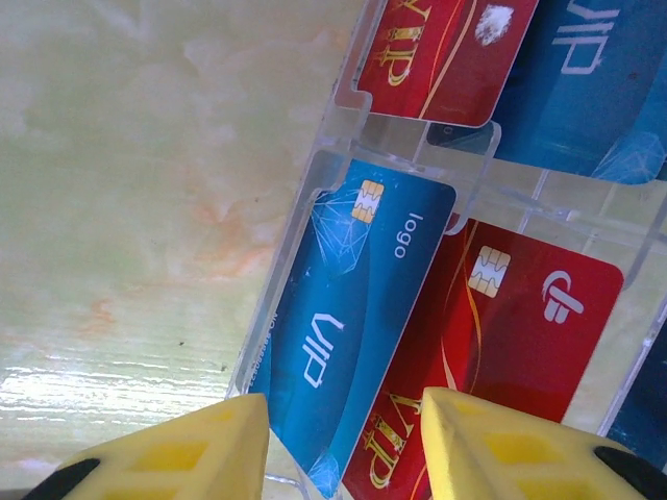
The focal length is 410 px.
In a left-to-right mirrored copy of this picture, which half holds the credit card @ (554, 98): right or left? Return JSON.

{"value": "left"}

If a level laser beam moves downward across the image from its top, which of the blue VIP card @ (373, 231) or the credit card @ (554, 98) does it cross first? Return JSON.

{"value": "the credit card"}

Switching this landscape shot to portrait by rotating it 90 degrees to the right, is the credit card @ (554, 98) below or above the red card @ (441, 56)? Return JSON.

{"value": "below"}

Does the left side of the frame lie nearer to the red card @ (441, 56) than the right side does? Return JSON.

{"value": "no"}

